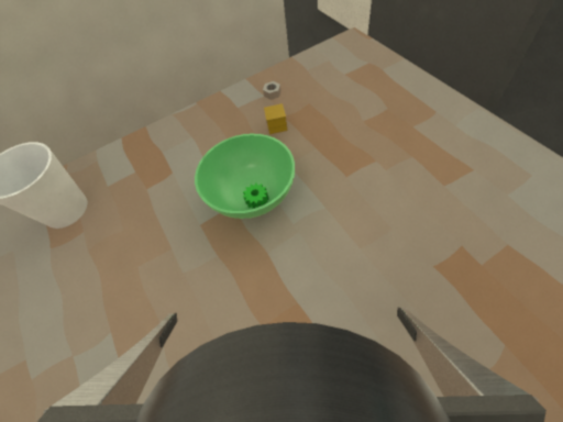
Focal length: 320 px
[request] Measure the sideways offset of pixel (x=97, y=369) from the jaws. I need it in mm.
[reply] left 192
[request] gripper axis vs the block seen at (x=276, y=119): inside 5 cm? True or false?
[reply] False
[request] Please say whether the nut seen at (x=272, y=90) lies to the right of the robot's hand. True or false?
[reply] False
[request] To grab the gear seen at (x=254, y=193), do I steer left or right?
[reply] left
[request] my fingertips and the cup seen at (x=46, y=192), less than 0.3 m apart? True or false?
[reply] False
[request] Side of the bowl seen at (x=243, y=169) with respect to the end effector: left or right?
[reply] left
